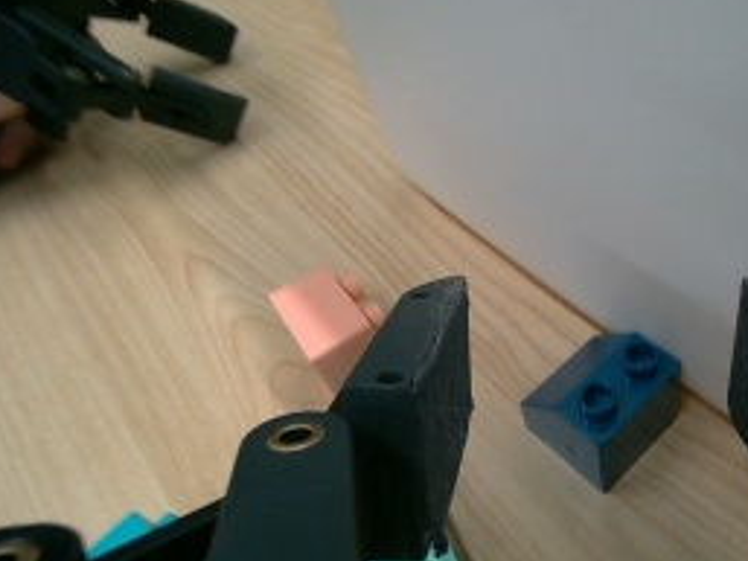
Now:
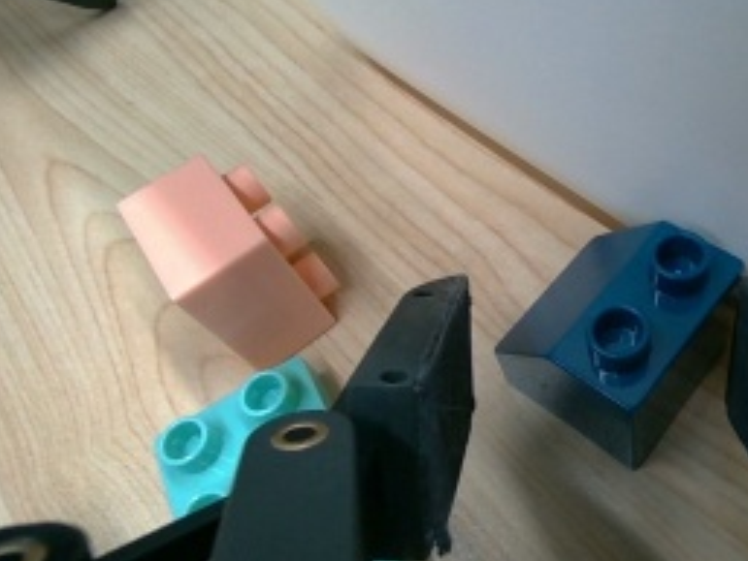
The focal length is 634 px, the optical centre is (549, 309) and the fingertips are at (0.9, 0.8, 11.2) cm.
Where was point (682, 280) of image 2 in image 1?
[641, 370]
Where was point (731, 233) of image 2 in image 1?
[676, 343]
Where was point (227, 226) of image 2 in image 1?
[343, 314]
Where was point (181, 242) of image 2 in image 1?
[313, 322]
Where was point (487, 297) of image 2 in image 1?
[507, 371]
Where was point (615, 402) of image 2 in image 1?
[592, 441]
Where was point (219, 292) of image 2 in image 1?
[337, 356]
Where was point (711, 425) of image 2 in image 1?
[667, 471]
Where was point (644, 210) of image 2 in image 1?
[616, 319]
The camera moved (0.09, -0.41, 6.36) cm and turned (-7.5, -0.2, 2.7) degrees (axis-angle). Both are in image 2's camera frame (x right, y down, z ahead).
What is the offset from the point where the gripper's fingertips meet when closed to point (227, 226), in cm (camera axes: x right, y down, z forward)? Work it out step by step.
Match in image 1: (343, 314)
Lens distortion: small
Without the rotation = (343, 314) rotated by (7.5, 0.2, -2.7) degrees = (343, 240)
Disparity in x = 343 - 227 = 116 px
Pixels from centre = 343 - 549 = -206 px
Depth = (focal length · move right - pixels from centre · move ahead) / disparity = (634 · 0.09 - (-206) · 6.36) / 116 = (57.06 - (-1310.16)) / 116 = 1367.22 / 116 = 11.8 cm
Right of the camera = (x - centre x) · depth / focal length = (227 - 549) · 11.8 / 634 = -6.0 cm
Down from the camera = (y - centre y) · depth / focal length = (226 - 309) · 11.8 / 634 = -1.5 cm
From the fingertips = (right, down, depth) - fingertips = (-6.0, -1.5, 11.8) - (0.9, 0.8, 11.2) = (-6.9, -2.3, 0.6) cm
Between the fingers? no
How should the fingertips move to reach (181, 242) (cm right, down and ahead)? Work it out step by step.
Match in image 1: (313, 322)
Lens distortion: small
Without the rotation = (313, 322) rotated by (7.5, 0.2, -2.7) degrees = (313, 250)
Disparity in x = 313 - 181 = 132 px
Pixels from centre = 313 - 549 = -236 px
Depth = (focal length · move right - pixels from centre · move ahead) / disparity = (634 · 0.09 - (-236) · 6.36) / 132 = (57.06 - (-1500.96)) / 132 = 1558.02 / 132 = 11.8 cm
Right of the camera = (x - centre x) · depth / focal length = (181 - 549) · 11.8 / 634 = -6.8 cm
Down from the camera = (y - centre y) · depth / focal length = (242 - 309) · 11.8 / 634 = -1.2 cm
From the fingertips = (right, down, depth) - fingertips = (-6.8, -1.2, 11.8) - (0.9, 0.8, 11.2) = (-7.7, -2.0, 0.6) cm
Between the fingers? no
